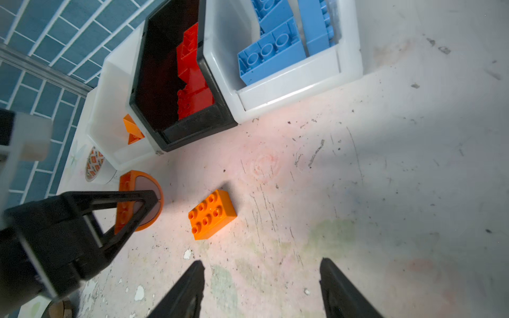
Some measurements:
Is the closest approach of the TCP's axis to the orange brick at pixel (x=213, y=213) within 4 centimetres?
No
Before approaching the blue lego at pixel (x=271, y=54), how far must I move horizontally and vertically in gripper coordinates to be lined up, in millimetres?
right 13 / up 100
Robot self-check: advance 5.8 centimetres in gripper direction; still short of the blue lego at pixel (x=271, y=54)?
Yes
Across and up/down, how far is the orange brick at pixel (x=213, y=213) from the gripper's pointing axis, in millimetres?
left 47 / down 40
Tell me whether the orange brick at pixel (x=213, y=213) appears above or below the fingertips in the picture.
Above
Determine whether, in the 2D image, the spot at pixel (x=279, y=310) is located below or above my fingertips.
Below
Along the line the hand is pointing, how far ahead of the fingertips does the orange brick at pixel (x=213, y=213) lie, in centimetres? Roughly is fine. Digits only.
8
